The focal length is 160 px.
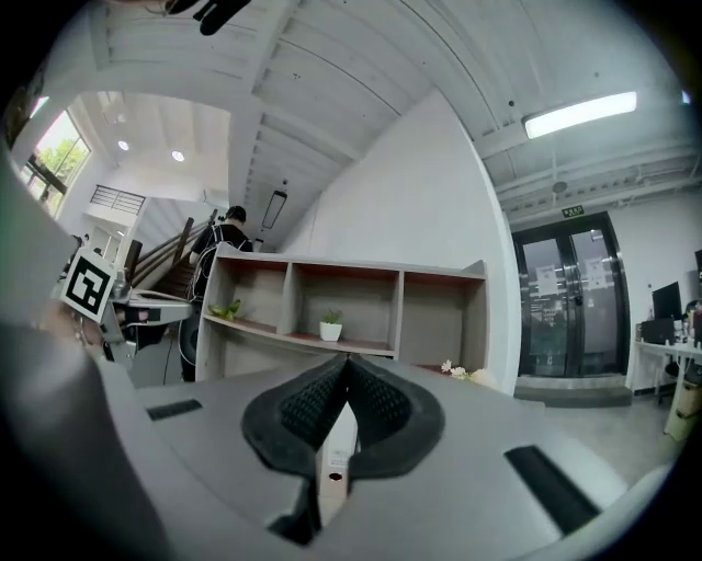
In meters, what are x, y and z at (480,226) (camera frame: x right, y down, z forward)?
(0.490, -0.183, 0.515)

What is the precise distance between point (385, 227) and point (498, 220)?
60.4 centimetres

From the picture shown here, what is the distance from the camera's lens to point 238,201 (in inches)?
96.21

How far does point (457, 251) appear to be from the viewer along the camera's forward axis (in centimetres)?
57.6

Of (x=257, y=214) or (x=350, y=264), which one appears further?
(x=257, y=214)

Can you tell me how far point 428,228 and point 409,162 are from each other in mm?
555

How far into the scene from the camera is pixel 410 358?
482mm

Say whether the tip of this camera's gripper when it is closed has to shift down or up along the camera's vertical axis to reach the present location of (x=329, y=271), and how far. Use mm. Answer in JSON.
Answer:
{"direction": "up", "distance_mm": 64}

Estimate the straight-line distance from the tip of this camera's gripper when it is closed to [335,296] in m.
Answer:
0.450

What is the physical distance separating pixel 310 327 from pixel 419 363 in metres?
0.378

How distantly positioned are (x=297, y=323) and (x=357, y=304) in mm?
207

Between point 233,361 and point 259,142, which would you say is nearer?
point 233,361

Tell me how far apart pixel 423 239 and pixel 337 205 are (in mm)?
1237

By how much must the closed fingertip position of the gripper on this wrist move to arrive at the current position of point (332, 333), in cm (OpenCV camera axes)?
(-4.1, 10.7, 32.7)

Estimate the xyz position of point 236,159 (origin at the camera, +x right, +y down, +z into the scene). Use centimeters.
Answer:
(-141.9, -143.8, 156.1)

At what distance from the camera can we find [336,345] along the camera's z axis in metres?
0.394

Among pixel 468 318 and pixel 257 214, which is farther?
pixel 257 214

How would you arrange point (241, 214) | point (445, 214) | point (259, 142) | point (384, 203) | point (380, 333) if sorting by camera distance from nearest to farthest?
point (380, 333), point (445, 214), point (384, 203), point (241, 214), point (259, 142)

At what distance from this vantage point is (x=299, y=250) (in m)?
2.486

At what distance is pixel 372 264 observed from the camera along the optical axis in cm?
42.9

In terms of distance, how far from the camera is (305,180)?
2.152m

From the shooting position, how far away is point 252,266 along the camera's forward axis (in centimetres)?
56.6

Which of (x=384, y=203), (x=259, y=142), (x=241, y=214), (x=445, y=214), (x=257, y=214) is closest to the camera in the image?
(x=445, y=214)

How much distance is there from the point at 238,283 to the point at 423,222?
874 millimetres

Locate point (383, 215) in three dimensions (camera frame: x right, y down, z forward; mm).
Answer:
(211, -385, 1021)

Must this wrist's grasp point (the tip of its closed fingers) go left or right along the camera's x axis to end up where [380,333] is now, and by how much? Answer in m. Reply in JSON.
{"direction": "right", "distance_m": 0.101}

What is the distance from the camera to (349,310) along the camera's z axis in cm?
53.7
